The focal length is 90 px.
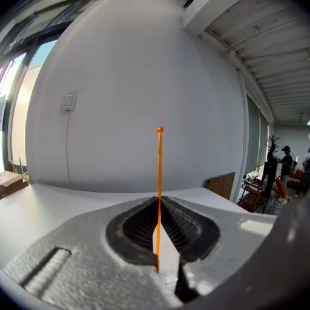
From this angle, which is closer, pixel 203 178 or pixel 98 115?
pixel 98 115

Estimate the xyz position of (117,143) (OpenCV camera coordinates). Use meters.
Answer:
(-0.221, -0.065, 0.513)

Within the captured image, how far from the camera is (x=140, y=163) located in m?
0.567

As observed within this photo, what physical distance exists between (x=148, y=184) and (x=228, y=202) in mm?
482

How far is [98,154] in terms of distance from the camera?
1.604ft

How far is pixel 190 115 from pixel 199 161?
381 mm

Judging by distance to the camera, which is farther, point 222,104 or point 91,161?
point 222,104

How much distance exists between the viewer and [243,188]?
4.124 feet

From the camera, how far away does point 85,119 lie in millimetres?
440

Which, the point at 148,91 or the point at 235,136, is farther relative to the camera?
the point at 235,136

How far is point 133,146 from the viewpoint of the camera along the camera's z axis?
0.543 metres

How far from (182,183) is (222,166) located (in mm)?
558

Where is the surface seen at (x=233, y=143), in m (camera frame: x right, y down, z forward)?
(0.969, -0.145, 0.896)

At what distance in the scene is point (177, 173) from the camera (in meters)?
0.656

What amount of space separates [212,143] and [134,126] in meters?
0.700

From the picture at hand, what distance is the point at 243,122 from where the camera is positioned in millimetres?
960

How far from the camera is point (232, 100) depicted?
2.698ft
